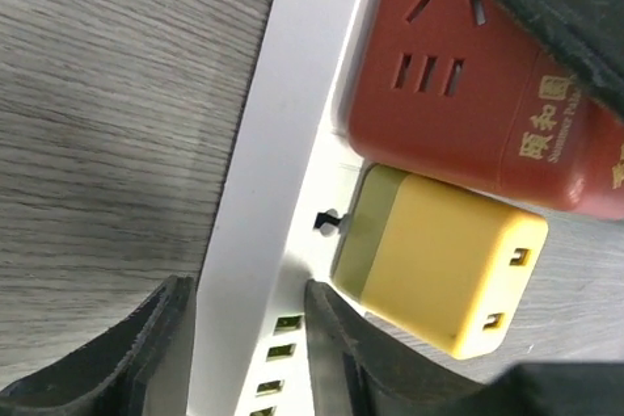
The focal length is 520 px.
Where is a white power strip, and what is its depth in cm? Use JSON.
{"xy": [292, 172], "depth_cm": 13.7}
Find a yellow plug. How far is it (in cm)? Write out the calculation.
Position in the image: (438, 257)
Opposite edges: (348, 230), (521, 295)
Span in the image = √((521 - 348)² + (295 - 230)²) = 185 px
True span ≈ 4.8 cm
Distance from the camera = focal length · true span / span in the image = 520 · 4.8 / 185 = 13.5 cm
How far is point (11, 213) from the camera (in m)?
0.12
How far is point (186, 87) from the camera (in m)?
0.14
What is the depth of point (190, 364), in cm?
14.9
